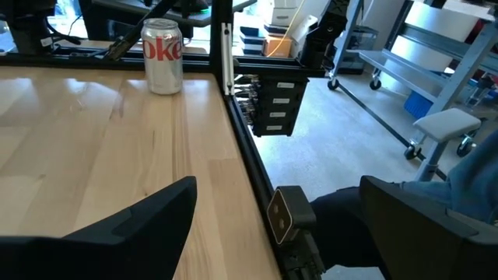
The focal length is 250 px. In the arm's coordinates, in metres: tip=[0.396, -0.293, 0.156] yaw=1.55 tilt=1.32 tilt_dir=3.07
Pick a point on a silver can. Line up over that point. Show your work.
Silver can: pixel (163, 55)
Where the gripper would land: below the picture
Error right in the picture ≈ -0.150 m
Error up in the picture ≈ 0.351 m
Picture right, in the arm's axes = (cos(yaw), sin(yaw)) = (cos(1.55), sin(1.55)) = (0.021, 1.000)
Picture up, in the arm's axes = (-sin(yaw), cos(yaw)) = (-1.000, 0.021)
Move = error right · picture right + error up · picture up = -0.150 · (0.021, 1.000) + 0.351 · (-1.000, 0.021) = (-0.354, -0.143) m
Target = tip + move = (0.396, -0.293) + (-0.354, -0.143) = (0.042, -0.436) m
Distance to move = √((-0.354)² + (-0.143)²) = 0.382 m
Lined up before moving (within 0.02 m)? 0.382 ≥ 0.02, so no
